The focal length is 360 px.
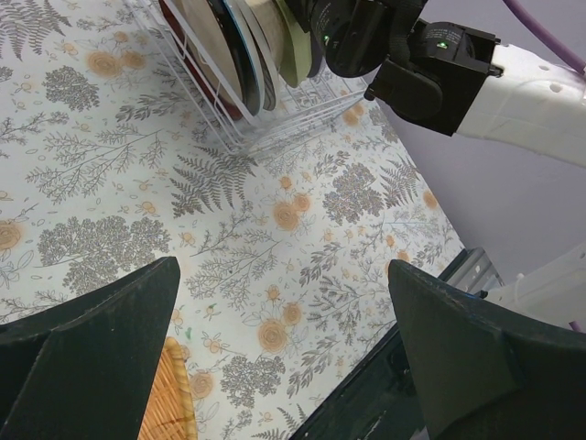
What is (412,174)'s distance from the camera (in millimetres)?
740

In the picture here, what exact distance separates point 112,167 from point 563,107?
437 millimetres

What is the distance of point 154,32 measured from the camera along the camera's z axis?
1.705ft

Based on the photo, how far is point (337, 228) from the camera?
22.76 inches

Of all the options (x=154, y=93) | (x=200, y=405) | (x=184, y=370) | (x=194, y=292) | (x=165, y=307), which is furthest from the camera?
(x=154, y=93)

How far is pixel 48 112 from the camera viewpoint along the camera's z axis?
1.333ft

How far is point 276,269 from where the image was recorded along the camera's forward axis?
49.3 centimetres

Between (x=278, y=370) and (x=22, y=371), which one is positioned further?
(x=278, y=370)

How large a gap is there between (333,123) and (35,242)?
502mm

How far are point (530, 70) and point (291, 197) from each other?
34.6cm

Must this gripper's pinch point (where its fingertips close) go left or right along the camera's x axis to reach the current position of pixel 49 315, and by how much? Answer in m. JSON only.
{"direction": "left", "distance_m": 0.055}

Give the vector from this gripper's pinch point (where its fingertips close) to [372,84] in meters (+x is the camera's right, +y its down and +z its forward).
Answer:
(0.069, -0.126, 0.129)

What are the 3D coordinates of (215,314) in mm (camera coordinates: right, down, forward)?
(-84, 109, 427)

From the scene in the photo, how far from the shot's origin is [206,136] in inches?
19.97

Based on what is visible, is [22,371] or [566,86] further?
[566,86]

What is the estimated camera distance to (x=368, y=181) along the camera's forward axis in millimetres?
658

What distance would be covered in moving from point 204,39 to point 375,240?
0.401 m

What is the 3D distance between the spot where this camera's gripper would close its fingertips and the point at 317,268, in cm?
38.6

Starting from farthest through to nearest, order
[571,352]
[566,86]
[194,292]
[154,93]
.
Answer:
[154,93], [194,292], [566,86], [571,352]

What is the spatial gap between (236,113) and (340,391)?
38.8 cm

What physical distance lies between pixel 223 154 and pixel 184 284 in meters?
0.195

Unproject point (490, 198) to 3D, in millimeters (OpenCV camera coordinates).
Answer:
(410, -50, 715)

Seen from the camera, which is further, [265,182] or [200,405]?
[265,182]

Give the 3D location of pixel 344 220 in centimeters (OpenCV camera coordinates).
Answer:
(9.7, -0.5, 59.3)

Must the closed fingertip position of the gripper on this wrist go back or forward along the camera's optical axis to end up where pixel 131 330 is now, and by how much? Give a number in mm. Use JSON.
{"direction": "back", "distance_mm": 45}

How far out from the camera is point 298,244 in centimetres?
52.7

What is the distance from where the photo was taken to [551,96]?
24.9 cm
